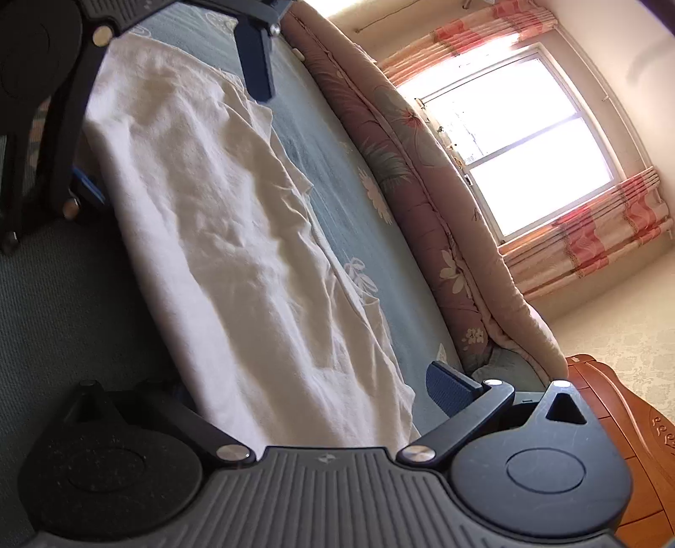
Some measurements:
Depth of the point at (x=202, y=360) from the viewer, in millimeters? Tell me briefly.
About 113 mm.
Of the garment at (x=236, y=235) and the point at (x=495, y=339), which lies nearer to the camera? Answer in a sentence.
Pretty sure it's the garment at (x=236, y=235).
Report the depth value at the point at (x=387, y=305). Give it in millimeters. Answer in a sentence.
The camera is 416 mm from the point at (x=387, y=305).
How much distance lies between the garment at (x=236, y=235) and the point at (x=201, y=390), point to point, in millimeters? Answer in a sentence.
It's about 108 mm.
